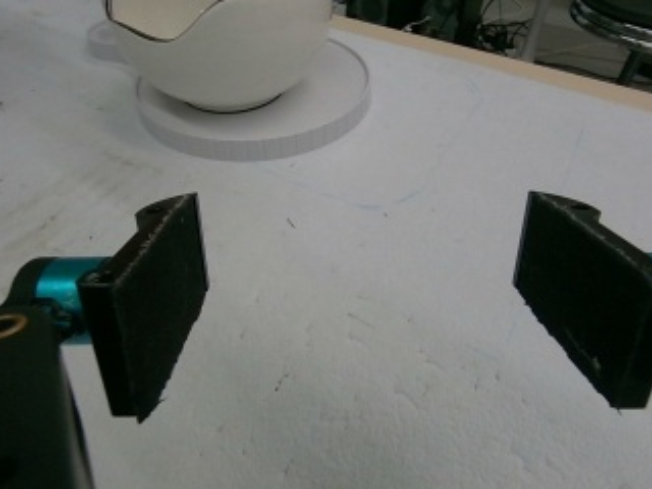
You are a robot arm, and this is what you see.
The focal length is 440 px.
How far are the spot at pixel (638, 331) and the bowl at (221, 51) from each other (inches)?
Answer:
About 8.8 inches.
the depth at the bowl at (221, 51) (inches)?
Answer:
9.1 inches or so.
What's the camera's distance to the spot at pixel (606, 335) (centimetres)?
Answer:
Roughly 8.1 centimetres from the viewpoint.
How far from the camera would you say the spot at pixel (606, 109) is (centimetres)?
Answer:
Its depth is about 31.7 centimetres.
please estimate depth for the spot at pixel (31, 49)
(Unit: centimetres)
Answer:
37.8 centimetres.
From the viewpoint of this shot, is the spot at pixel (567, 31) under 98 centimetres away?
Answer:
no
